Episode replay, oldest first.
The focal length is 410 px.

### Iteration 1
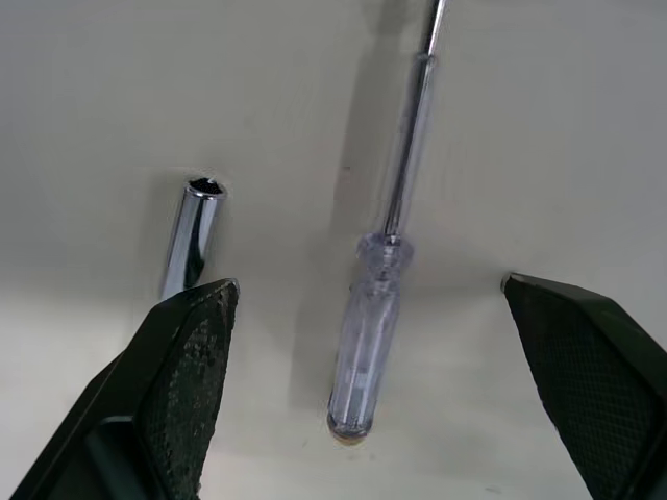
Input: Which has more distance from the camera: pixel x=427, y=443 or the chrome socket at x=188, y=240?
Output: pixel x=427, y=443
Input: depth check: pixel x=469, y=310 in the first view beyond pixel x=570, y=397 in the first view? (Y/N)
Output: Y

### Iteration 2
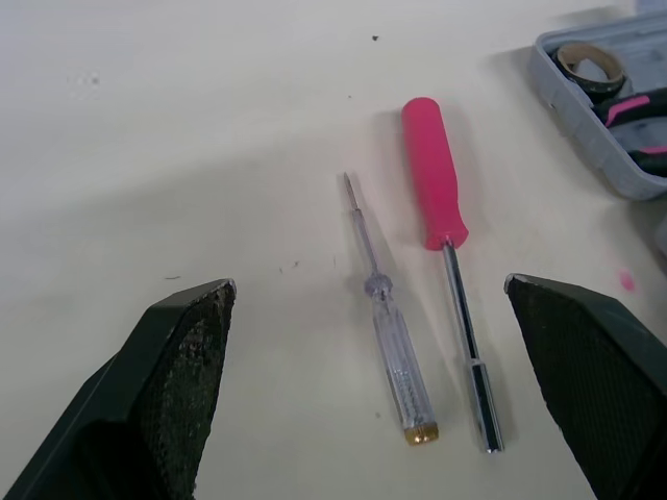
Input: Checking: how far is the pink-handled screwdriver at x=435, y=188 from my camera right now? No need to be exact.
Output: approximately 19 centimeters
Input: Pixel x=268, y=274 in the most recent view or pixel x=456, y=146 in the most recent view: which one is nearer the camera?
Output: pixel x=268, y=274 in the most recent view
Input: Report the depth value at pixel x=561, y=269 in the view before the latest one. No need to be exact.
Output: approximately 10 centimeters
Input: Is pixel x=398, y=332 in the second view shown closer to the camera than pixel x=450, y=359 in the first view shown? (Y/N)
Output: N
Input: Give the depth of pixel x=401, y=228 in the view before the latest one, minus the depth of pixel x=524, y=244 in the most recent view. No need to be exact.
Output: -10 centimeters
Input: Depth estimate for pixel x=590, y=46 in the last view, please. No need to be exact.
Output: approximately 24 centimeters
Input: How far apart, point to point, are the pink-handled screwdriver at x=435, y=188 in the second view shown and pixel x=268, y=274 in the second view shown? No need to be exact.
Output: approximately 9 centimeters
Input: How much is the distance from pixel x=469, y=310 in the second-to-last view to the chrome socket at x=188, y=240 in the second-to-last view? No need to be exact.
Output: approximately 7 centimeters
